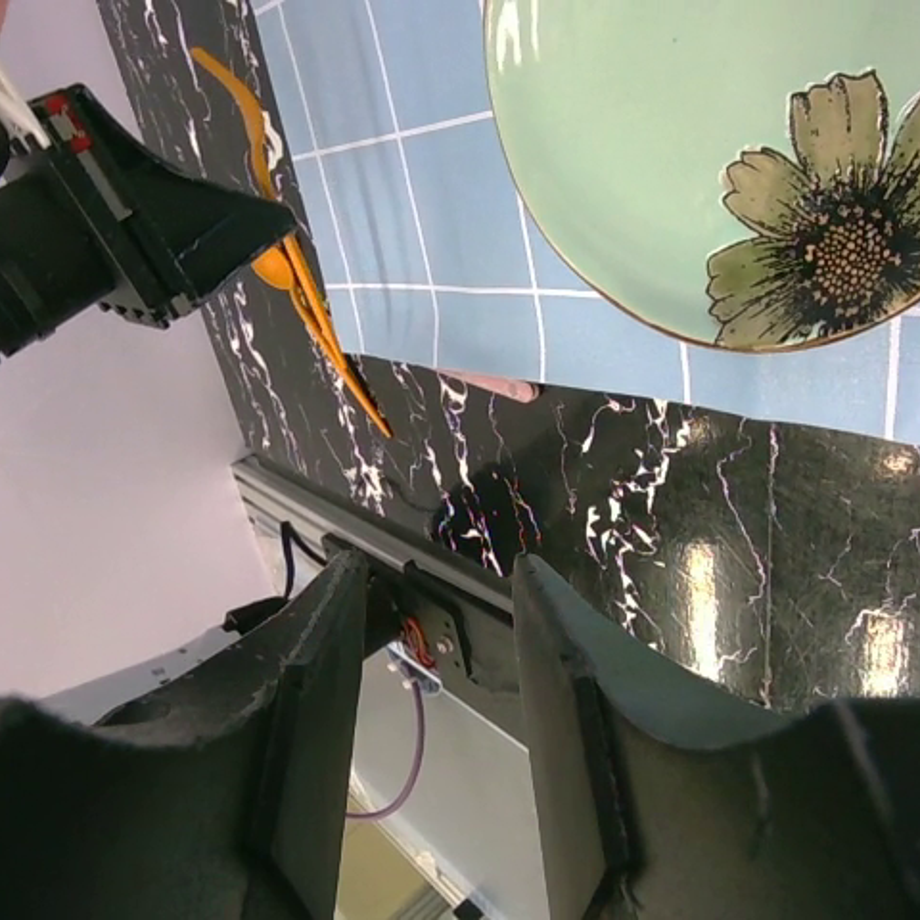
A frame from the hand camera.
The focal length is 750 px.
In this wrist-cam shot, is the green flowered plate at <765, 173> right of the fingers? Yes
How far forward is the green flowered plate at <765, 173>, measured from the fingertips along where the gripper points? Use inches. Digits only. 6.0
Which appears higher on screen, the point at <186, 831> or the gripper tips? The gripper tips
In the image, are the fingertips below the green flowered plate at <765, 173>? Yes
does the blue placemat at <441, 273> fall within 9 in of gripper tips No
